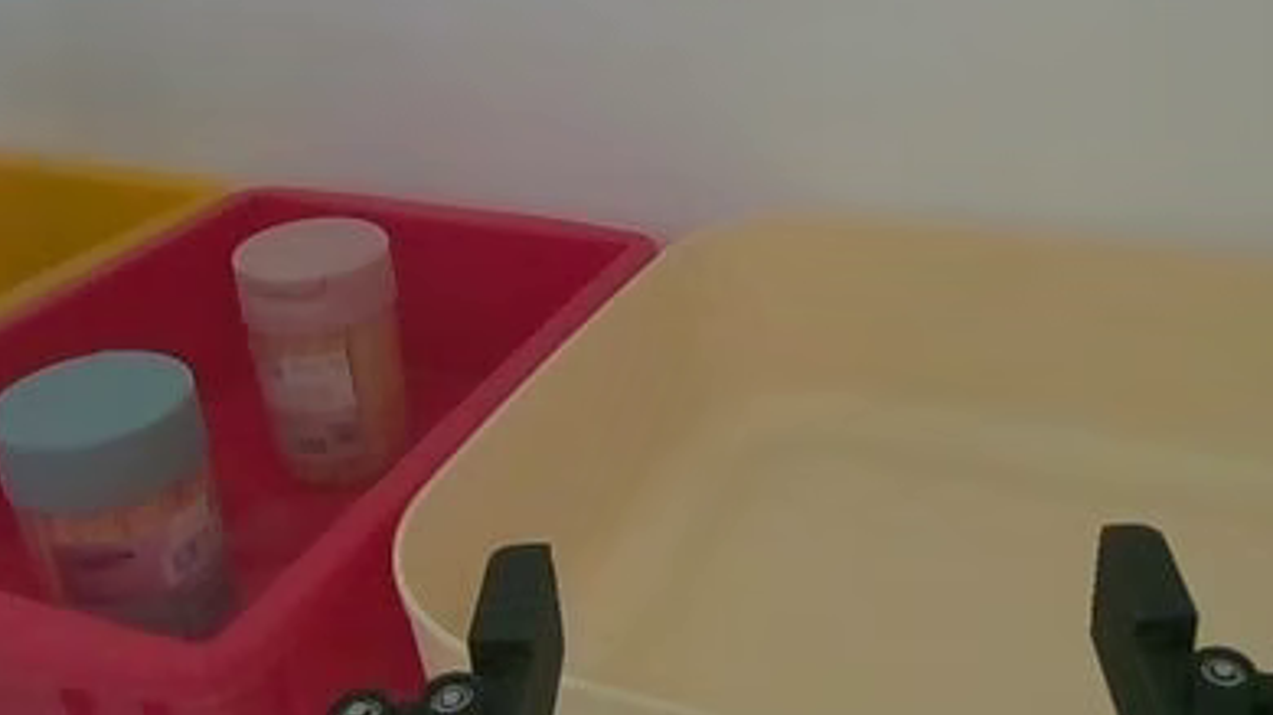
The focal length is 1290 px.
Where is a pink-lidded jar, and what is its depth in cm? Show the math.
Position in the image: (318, 288)
Edges: (306, 219), (343, 481)
Span in the image = √((343 − 306)² + (481 − 219)²) = 265 px
Real span ≈ 8.8 cm
Depth = focal length × real span ÷ span in the image = 1290 × 8.8 ÷ 265 = 42.8 cm
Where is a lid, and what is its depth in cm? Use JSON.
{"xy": [99, 429], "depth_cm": 31.4}
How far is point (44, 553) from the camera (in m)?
0.322
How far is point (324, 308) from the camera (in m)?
0.402
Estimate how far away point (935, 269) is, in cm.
45.5
